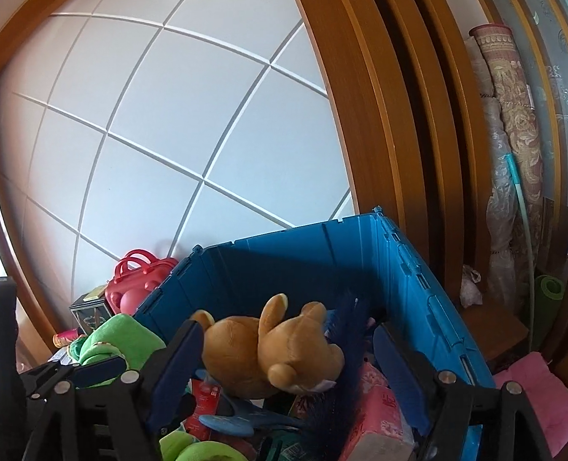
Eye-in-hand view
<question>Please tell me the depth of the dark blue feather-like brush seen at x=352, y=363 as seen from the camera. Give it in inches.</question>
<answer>11.9 in</answer>
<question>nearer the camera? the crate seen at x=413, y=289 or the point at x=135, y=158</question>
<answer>the crate seen at x=413, y=289</answer>
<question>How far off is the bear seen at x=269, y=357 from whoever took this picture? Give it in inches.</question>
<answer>9.0 in</answer>
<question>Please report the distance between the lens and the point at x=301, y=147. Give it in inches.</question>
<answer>30.4 in</answer>
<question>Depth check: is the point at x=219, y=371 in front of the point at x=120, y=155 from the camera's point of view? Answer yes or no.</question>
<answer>yes</answer>
